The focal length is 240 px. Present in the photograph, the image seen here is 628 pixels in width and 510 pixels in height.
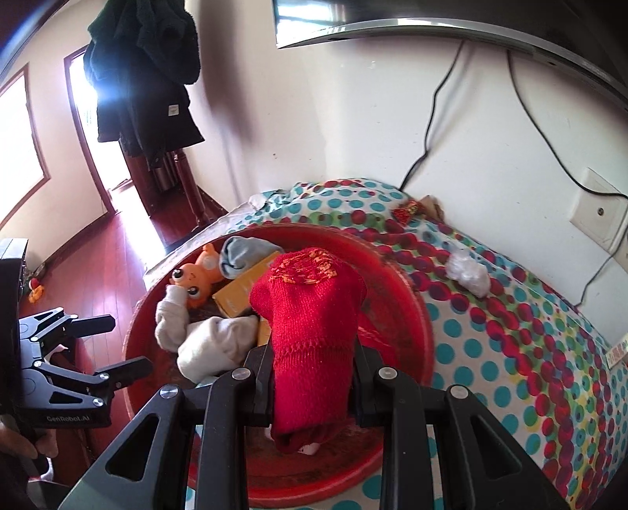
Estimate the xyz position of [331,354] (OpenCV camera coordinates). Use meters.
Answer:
(0.006, 0.028, 0.073)

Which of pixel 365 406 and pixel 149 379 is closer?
pixel 365 406

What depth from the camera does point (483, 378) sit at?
0.141 meters

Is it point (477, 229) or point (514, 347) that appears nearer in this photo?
point (514, 347)

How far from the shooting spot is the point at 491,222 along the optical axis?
0.813 feet

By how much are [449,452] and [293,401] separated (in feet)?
0.165

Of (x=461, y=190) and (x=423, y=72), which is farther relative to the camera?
(x=461, y=190)

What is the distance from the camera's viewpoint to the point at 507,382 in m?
0.132

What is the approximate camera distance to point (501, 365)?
144 mm

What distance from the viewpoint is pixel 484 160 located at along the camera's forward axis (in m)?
0.209

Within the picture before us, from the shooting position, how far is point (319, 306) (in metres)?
0.084

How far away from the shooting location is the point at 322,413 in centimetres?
6.2

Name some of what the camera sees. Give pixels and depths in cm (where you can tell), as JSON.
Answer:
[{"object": "dotted cloth", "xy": [510, 352], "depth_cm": 14.9}, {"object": "dark coat", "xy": [149, 79]}, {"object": "crumpled plastic wad", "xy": [467, 270]}, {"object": "basin", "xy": [423, 326]}, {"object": "socket", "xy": [600, 212]}, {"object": "red wrapper", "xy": [408, 208]}]

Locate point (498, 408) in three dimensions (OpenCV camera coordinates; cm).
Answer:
(14.0, 10.8, 11.9)

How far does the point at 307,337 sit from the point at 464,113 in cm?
27.8

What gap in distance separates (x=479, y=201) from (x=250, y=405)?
313mm

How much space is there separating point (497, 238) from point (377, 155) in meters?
0.199

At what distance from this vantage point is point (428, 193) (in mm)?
276
